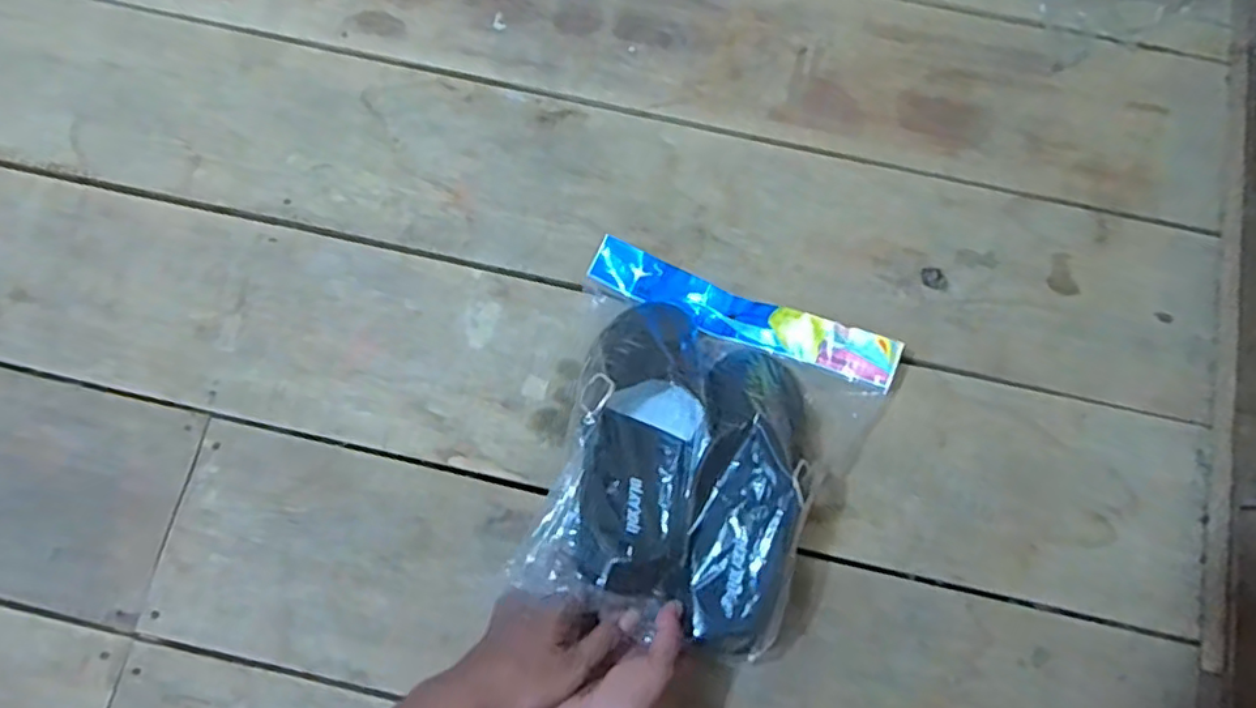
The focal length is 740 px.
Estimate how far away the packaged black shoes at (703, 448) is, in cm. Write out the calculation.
Endpoints: (768, 304), (644, 642)
True span ≈ 28.6 cm
Apparent span = sqrt((768 - 644)^2 + (642 - 304)^2) = 360 px
Distance from the camera = focal length * true span / apparent span = 740 * 28.6 / 360 = 58.8 cm
